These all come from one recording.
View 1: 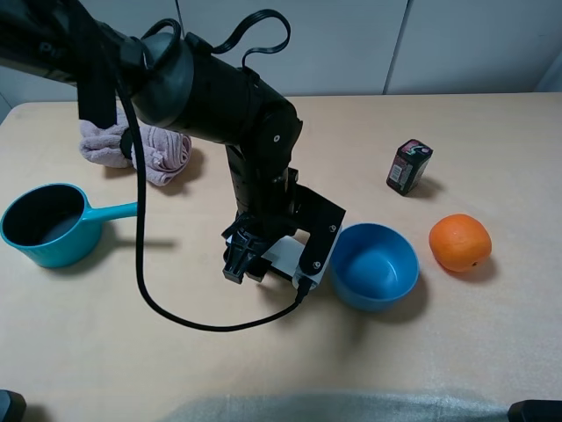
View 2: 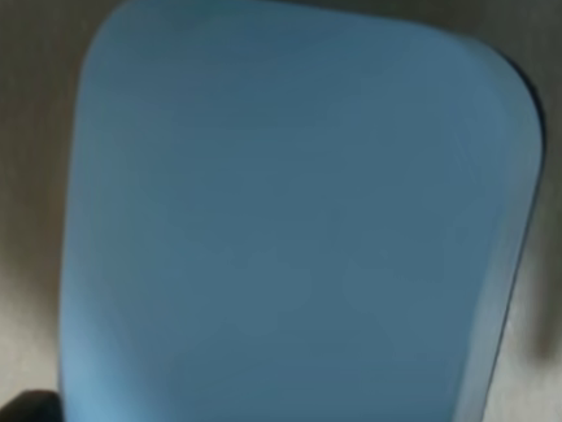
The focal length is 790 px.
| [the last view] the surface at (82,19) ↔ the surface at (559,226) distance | 0.078 m |
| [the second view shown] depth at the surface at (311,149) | 0.083 m |
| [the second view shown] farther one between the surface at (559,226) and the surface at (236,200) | the surface at (559,226) |
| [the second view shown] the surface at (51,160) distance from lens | 0.130 m |
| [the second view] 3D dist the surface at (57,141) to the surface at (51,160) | 0.003 m |
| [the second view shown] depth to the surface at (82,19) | 0.122 m |
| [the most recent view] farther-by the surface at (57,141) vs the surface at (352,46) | 0.047 m |
